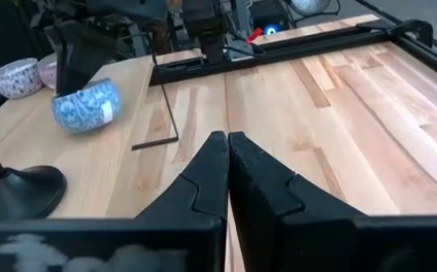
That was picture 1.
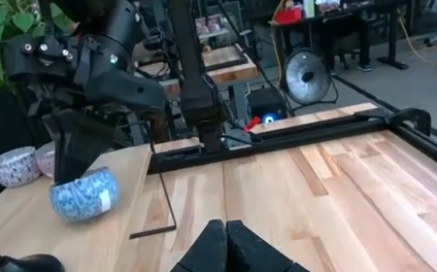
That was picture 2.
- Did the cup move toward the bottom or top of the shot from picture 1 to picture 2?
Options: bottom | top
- bottom
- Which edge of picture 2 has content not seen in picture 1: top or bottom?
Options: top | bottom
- top
